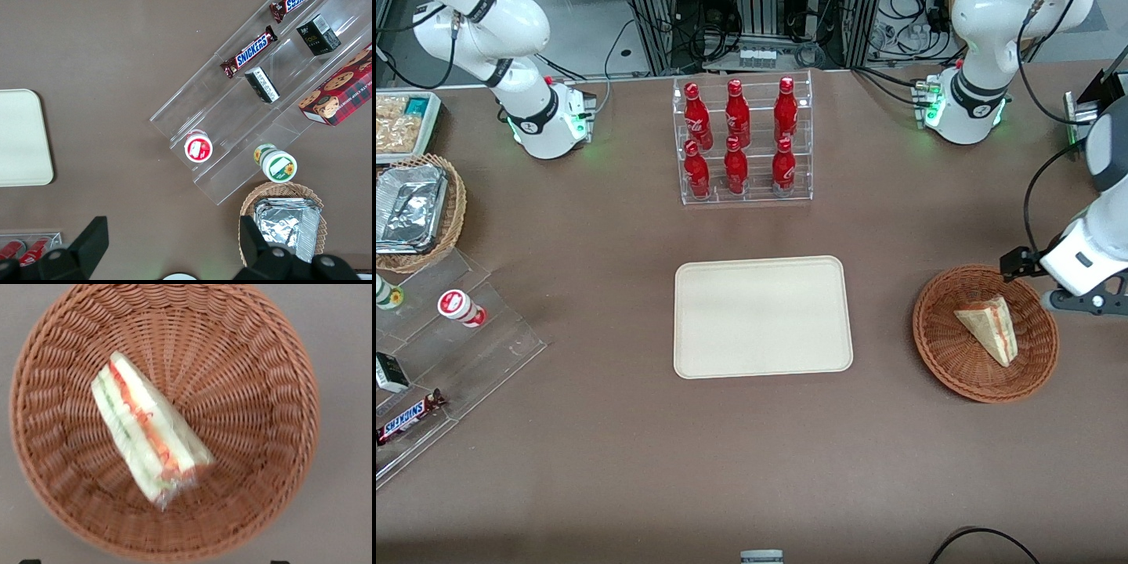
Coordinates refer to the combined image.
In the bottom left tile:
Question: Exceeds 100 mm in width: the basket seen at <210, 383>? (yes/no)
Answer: yes

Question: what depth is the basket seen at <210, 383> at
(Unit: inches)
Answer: 15.5

